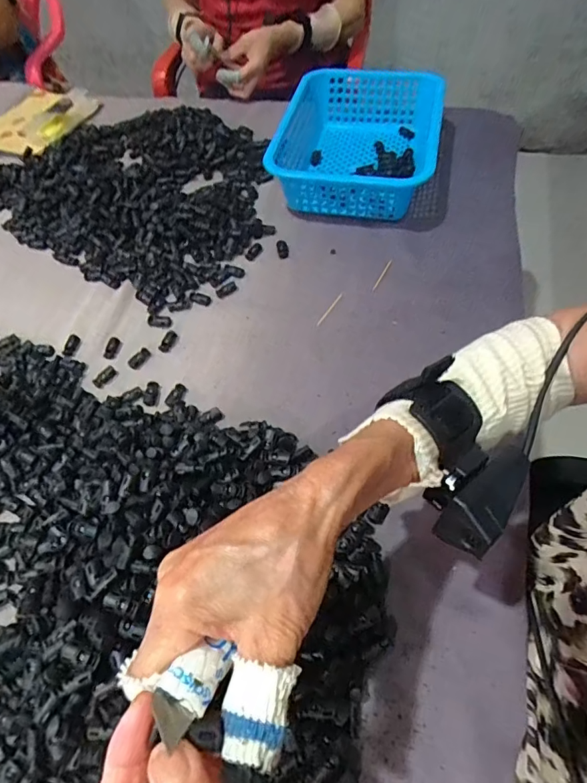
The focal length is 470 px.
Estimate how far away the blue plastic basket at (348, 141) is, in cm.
69.0
